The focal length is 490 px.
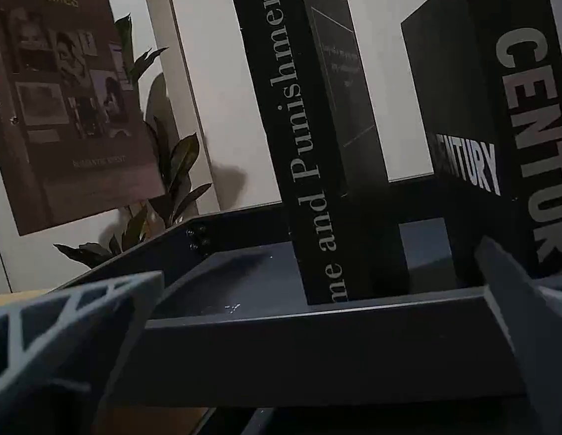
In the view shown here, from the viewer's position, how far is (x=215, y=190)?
207.3cm

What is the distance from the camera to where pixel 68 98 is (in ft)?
1.434

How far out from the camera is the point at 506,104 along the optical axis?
238 millimetres

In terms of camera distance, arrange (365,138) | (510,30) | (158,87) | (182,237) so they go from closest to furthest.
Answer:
(510,30) → (365,138) → (182,237) → (158,87)

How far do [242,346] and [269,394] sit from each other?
0.111 feet

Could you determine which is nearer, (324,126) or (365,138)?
(324,126)

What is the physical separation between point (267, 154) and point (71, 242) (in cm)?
107.4

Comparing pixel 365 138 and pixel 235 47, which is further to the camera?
pixel 235 47

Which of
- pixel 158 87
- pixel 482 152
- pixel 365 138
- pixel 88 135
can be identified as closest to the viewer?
pixel 482 152

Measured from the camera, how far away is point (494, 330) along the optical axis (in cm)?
23.8

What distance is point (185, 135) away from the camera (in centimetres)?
188.7

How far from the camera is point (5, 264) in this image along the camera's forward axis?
2.502 metres

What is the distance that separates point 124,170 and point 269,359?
27.9 cm

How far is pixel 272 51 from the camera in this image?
25.4 cm

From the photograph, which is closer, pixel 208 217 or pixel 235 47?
pixel 208 217

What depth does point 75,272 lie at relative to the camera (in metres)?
2.375

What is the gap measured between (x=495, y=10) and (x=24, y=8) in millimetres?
392

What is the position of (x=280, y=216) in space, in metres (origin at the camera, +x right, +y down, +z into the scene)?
(-0.001, 0.002, 0.654)

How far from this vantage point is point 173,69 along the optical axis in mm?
1869

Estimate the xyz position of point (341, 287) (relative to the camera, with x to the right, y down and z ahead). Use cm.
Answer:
(3.4, 4.1, 28.0)

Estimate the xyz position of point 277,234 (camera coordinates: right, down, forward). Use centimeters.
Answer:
(-0.5, 2.6, 66.4)

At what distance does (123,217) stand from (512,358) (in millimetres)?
1912

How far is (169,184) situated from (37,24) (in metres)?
1.426
